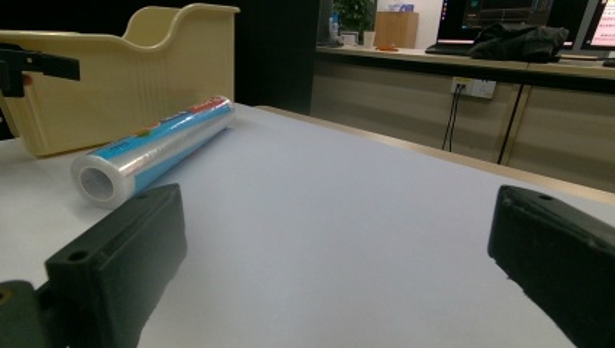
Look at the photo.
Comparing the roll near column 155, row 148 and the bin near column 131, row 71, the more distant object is the bin.
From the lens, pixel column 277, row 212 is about 0.32 metres away.
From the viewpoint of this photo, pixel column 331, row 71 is 1.94 metres away.
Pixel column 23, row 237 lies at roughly 0.27 metres from the camera.
